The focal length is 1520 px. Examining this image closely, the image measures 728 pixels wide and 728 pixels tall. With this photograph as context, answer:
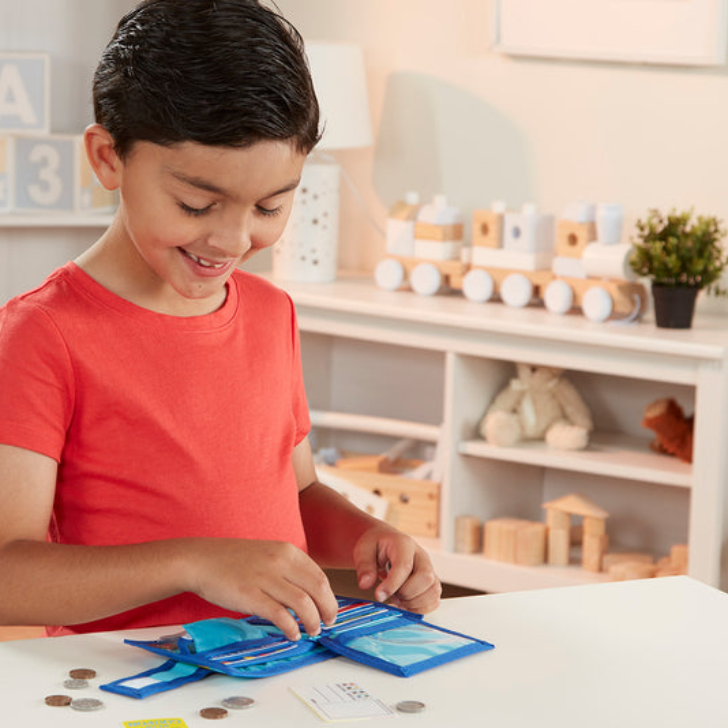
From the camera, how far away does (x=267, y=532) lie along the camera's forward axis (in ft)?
4.25

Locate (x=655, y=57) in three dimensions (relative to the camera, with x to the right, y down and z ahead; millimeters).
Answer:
(583, -613, 3052)

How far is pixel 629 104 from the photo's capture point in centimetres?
313

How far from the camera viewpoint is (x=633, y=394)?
3.18 metres

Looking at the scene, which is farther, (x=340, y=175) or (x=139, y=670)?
(x=340, y=175)

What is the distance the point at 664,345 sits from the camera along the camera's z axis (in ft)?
8.85

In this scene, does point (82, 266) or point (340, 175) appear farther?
point (340, 175)

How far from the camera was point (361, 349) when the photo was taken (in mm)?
3576

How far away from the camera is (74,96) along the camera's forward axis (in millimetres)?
3695

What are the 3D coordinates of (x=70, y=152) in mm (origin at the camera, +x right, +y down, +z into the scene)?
(-695, -501, 3586)

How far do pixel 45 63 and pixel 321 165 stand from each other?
761 mm

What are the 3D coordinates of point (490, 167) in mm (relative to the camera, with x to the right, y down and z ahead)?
(279, -436, 3367)

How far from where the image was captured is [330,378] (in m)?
3.63

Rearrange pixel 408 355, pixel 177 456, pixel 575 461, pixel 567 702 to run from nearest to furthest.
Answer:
pixel 567 702 < pixel 177 456 < pixel 575 461 < pixel 408 355

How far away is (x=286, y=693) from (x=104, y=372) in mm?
334

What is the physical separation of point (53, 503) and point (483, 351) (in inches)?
69.3

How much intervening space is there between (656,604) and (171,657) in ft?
1.41

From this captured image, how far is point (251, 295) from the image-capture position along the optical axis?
1392 millimetres

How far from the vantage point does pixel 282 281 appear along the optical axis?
3.32 meters

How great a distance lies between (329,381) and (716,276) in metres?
1.11

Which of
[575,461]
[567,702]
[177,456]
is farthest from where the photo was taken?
[575,461]

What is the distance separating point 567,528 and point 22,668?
6.65 ft
